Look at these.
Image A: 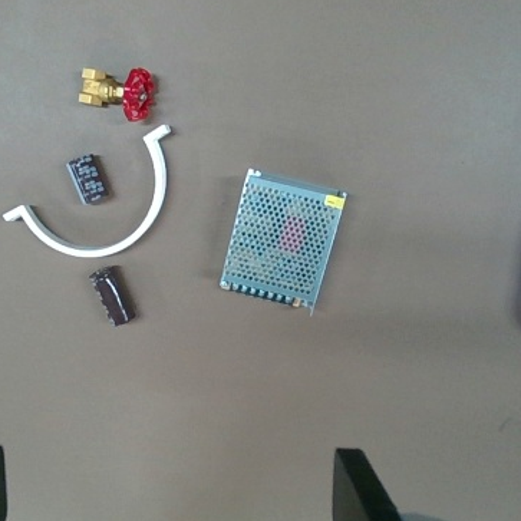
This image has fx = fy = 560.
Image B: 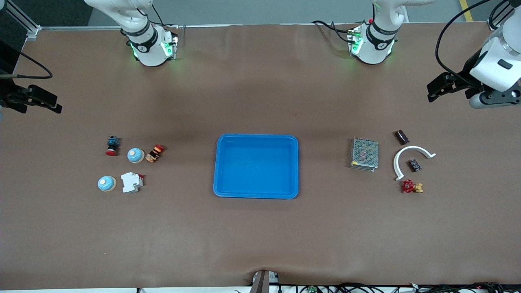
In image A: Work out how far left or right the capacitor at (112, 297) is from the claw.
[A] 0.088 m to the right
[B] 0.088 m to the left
B
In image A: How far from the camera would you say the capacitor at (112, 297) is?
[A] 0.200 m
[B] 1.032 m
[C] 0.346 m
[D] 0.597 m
D
